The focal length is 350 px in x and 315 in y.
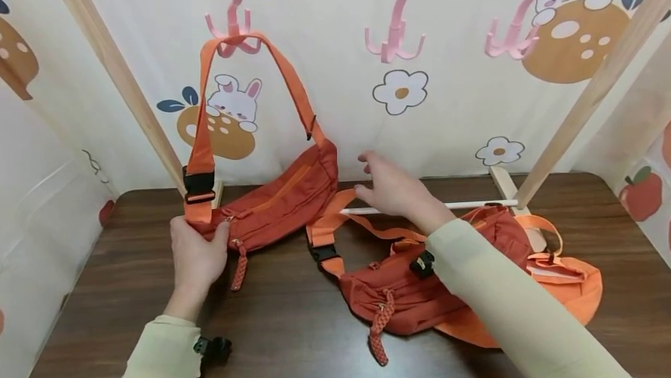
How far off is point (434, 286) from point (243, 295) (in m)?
0.30

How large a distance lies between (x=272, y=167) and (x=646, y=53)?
0.63 metres

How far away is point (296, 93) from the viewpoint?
18.51 inches

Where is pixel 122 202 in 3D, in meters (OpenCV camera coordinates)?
(-0.426, 0.030, 0.704)

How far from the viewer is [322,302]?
559mm

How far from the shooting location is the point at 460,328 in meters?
0.51

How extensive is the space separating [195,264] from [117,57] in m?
0.29

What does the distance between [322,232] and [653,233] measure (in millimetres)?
578

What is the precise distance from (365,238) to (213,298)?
27.6cm

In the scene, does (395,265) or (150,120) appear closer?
(150,120)

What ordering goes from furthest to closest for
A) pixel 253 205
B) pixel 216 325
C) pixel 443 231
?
1. pixel 253 205
2. pixel 216 325
3. pixel 443 231

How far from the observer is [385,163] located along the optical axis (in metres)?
0.53

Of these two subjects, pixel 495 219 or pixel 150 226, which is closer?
pixel 495 219

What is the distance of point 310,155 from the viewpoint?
58.5 centimetres

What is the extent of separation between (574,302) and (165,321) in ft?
1.93

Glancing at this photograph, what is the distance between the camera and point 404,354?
1.632 ft

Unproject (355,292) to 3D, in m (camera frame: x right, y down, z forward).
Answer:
(0.032, 0.177, 0.537)

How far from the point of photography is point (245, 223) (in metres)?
0.60

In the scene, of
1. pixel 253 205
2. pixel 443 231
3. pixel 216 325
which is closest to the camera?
pixel 443 231

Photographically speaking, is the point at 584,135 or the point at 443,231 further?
the point at 584,135

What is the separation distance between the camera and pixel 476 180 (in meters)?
0.76

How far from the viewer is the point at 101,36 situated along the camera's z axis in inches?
14.59

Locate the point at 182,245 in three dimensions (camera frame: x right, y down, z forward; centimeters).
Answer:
(-21.7, 9.0, 49.7)
